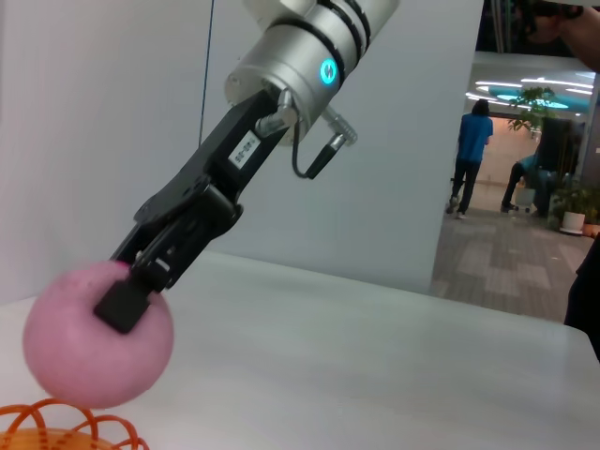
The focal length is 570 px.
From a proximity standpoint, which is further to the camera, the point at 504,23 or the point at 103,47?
the point at 504,23

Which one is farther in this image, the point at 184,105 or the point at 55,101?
the point at 184,105

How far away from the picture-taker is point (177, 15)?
73.5 centimetres

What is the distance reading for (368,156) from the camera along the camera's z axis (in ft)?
2.556

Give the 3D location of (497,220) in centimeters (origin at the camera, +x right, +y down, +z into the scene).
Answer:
(160.7, -5.5, 453.5)

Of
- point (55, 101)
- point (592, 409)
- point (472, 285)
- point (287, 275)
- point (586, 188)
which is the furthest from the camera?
point (586, 188)

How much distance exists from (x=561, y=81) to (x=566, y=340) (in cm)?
414.4

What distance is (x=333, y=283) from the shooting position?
30.29 inches

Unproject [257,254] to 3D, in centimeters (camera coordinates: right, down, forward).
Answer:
(-5.4, 4.0, 84.6)

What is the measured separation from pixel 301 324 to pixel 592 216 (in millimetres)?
4285

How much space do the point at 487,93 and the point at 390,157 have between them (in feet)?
13.090

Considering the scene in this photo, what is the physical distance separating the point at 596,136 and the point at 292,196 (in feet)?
13.492

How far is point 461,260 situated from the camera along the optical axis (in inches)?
126.55

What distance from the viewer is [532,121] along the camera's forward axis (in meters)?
4.319

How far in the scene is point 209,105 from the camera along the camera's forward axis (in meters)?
0.825

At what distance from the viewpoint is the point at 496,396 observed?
481mm

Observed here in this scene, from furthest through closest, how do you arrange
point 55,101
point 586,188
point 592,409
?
point 586,188 > point 55,101 > point 592,409

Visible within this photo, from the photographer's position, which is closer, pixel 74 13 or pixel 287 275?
pixel 74 13

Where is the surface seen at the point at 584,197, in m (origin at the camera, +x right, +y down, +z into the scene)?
(2.149, -0.225, 4.265)

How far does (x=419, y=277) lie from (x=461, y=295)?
1.847m

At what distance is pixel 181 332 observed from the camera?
54.0 centimetres

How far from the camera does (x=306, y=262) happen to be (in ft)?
2.714

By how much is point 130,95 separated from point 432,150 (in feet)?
1.271
